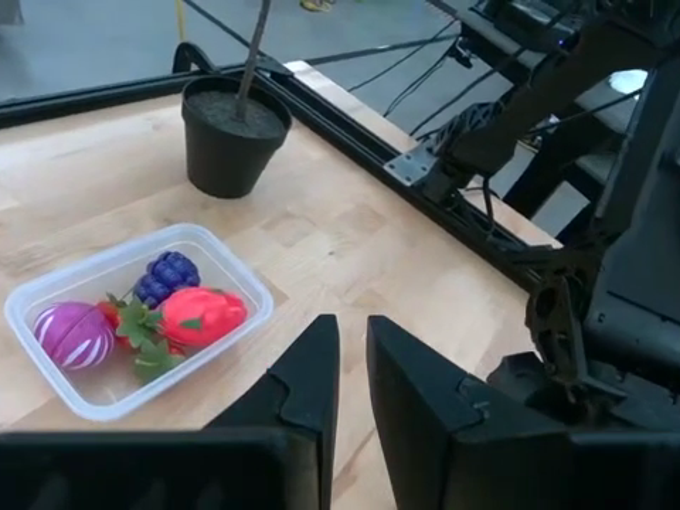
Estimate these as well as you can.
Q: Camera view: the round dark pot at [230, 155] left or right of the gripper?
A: From what I can see, left.
